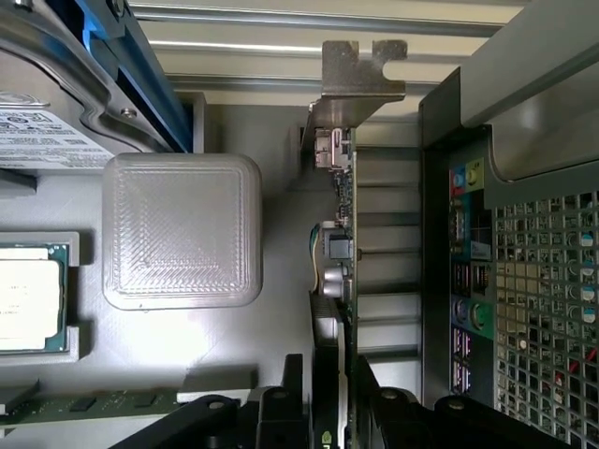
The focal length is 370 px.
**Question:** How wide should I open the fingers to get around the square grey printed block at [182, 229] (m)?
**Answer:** Around 0.028m, I'd say.

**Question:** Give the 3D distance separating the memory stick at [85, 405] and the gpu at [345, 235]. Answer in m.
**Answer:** Roughly 0.150m in a straight line.

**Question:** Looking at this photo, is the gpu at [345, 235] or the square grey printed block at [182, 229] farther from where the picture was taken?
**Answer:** The gpu is the farther one.

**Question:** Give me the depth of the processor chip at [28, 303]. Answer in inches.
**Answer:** Its depth is about 6.8in.

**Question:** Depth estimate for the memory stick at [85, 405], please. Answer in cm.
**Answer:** Somewhere near 17.4cm.

